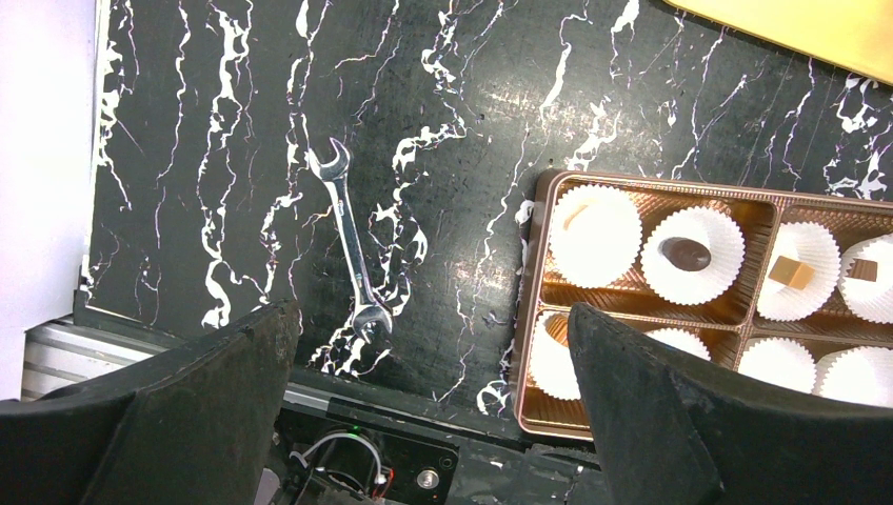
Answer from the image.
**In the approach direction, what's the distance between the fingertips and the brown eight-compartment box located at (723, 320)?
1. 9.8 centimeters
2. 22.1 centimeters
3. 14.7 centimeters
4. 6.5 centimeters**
1. 9.8 centimeters

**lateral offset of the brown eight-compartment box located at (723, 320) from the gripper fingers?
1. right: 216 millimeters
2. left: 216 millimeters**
1. right: 216 millimeters

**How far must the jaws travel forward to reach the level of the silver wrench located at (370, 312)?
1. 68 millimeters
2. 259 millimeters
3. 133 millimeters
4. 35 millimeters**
3. 133 millimeters

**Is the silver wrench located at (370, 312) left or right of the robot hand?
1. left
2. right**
1. left

